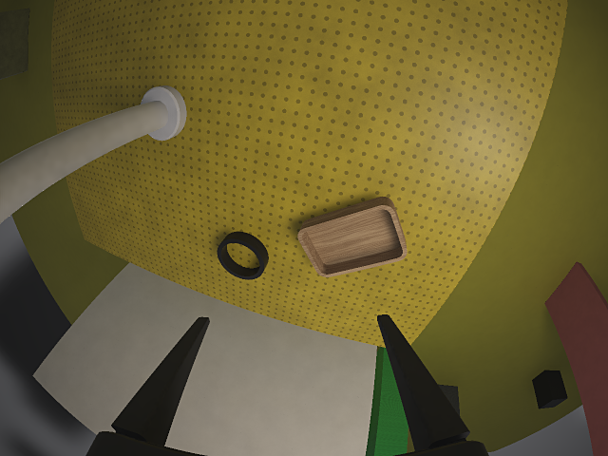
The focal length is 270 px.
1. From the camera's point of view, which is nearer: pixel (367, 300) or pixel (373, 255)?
pixel (373, 255)
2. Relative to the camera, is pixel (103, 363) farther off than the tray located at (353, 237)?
yes
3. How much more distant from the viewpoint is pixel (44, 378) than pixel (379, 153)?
4.0 inches
